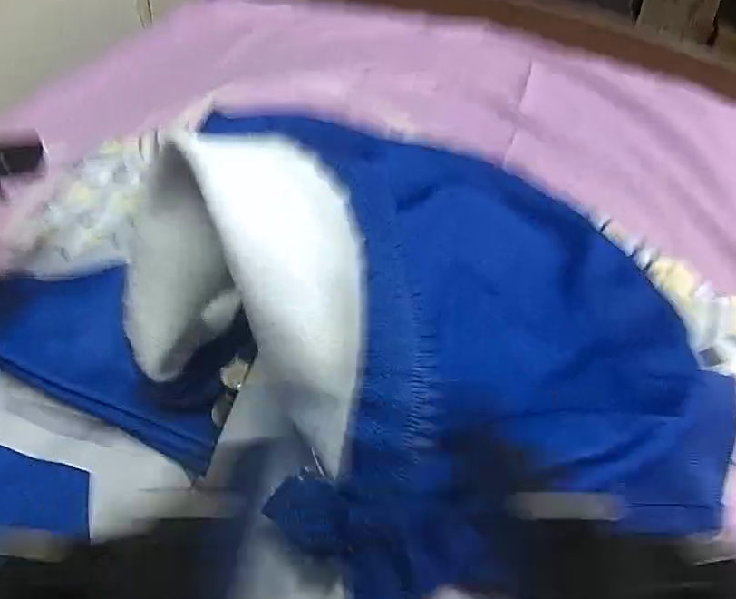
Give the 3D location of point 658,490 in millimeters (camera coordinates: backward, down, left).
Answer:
(-160, 65, -96)

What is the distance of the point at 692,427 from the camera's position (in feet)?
0.545

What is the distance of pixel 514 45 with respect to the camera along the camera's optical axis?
42.5 cm

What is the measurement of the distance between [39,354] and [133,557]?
169 mm

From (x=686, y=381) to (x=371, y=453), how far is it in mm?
120

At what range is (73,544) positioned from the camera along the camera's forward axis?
0.071 meters

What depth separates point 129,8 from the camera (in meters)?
1.151

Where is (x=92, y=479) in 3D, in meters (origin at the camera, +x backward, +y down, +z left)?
(-0.174, 0.065, 0.097)

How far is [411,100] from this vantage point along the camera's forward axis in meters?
0.355

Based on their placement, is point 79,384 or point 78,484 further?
point 79,384

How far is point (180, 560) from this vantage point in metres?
0.071

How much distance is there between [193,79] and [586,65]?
0.314 m

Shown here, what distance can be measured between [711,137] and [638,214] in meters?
0.137

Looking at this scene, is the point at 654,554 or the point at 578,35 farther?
the point at 578,35

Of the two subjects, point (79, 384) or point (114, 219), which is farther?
point (114, 219)

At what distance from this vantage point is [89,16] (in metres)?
1.065

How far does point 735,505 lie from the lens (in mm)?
170

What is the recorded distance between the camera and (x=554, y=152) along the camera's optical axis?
318 mm

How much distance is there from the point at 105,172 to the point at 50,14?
3.429 ft

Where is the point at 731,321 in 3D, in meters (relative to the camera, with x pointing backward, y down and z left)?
(-0.202, 0.012, -0.155)

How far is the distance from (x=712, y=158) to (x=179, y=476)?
36.8 cm

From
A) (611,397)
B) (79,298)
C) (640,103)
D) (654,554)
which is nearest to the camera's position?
(654,554)

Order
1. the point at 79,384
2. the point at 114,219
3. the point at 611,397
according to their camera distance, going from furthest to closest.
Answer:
the point at 114,219
the point at 79,384
the point at 611,397
